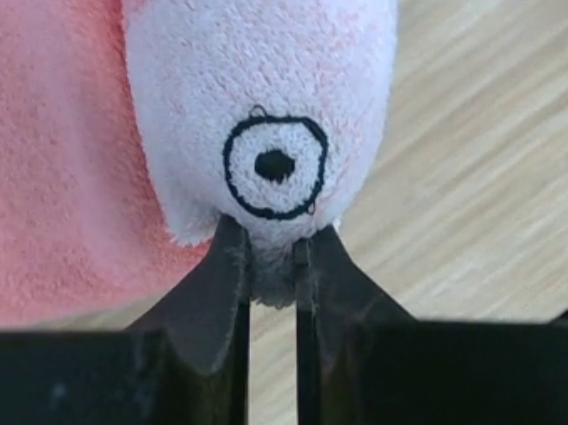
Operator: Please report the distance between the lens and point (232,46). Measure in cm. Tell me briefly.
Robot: Point (232,46) sits about 11.9 centimetres away.
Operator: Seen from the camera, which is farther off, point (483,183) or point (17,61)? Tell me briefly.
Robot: Point (483,183) is the more distant one.
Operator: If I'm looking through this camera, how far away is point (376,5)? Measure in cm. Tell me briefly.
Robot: Depth: 12.3 centimetres.
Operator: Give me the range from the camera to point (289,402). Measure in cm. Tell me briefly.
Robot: It's 21.6 centimetres away.
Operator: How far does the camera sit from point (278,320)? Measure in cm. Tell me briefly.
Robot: Its depth is about 20.3 centimetres.
